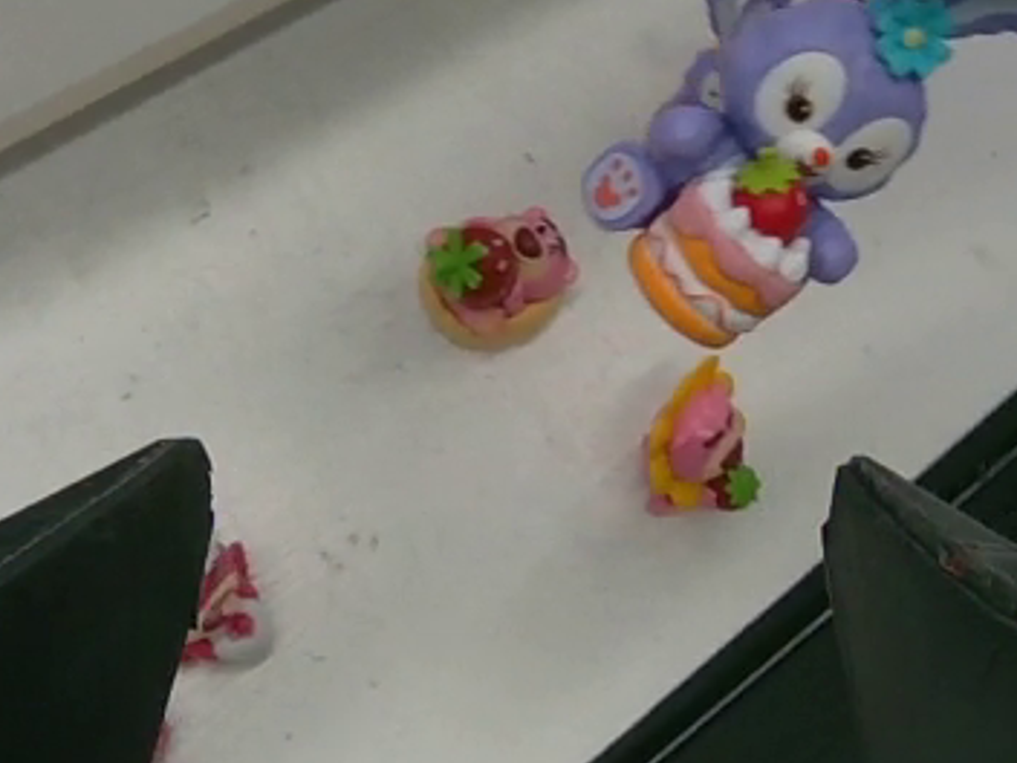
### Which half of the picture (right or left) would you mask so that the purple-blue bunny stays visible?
left

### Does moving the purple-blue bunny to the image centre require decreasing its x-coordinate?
yes

